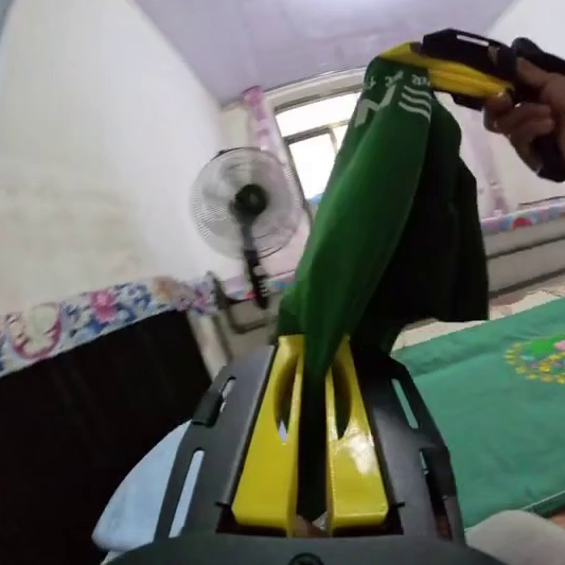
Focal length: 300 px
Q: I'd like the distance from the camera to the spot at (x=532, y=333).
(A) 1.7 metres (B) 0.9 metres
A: B
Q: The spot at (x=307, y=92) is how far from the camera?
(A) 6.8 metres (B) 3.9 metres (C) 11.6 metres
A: B
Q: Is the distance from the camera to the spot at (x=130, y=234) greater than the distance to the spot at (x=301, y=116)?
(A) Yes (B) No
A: B
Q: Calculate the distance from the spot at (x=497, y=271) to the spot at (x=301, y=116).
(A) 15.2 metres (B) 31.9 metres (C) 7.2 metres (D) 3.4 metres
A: D
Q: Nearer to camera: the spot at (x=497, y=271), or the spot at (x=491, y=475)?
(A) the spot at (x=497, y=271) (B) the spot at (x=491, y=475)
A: B
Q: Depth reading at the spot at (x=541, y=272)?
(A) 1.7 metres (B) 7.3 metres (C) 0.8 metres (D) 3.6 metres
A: A
